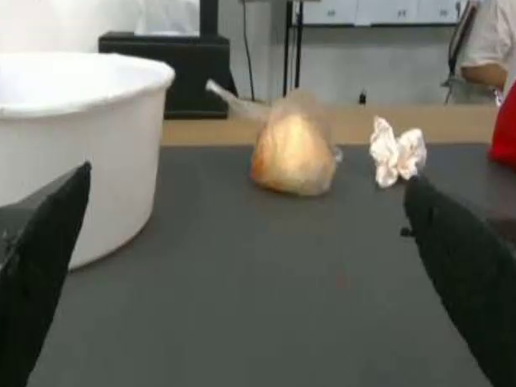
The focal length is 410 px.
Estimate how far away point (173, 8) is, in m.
0.637
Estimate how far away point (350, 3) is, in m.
2.856
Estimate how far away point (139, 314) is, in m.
0.239
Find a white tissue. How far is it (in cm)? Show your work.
Position in the image: (399, 157)
Edges: (371, 154), (424, 143)
Apparent size = √((424 − 371)² + (154 − 143)²) = 54 px
Physical size ≈ 5.3 cm
Distance = focal length × physical size ÷ apparent size = 410 × 5.3 ÷ 54 = 40.2 cm
